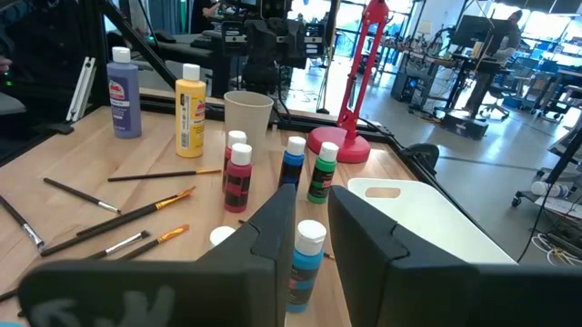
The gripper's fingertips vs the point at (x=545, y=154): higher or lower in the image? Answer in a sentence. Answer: The gripper's fingertips are lower in the image.
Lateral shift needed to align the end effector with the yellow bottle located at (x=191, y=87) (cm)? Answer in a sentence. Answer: The side-to-side move that centers the gripper on the yellow bottle located at (x=191, y=87) is 17 centimetres to the left.
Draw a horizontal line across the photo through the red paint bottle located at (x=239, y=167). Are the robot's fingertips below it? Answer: Yep.
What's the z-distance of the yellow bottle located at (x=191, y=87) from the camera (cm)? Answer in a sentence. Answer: Judging by eye, the yellow bottle located at (x=191, y=87) is 48 centimetres from the camera.
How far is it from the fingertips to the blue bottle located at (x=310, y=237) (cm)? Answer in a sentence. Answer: Right now, the blue bottle located at (x=310, y=237) is 16 centimetres from the gripper tips.
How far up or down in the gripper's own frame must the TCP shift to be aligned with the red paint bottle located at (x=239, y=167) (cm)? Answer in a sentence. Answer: The gripper's vertical error to the red paint bottle located at (x=239, y=167), expressed in its own frame, is 9 centimetres down.
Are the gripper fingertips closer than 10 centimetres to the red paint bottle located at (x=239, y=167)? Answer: Nope
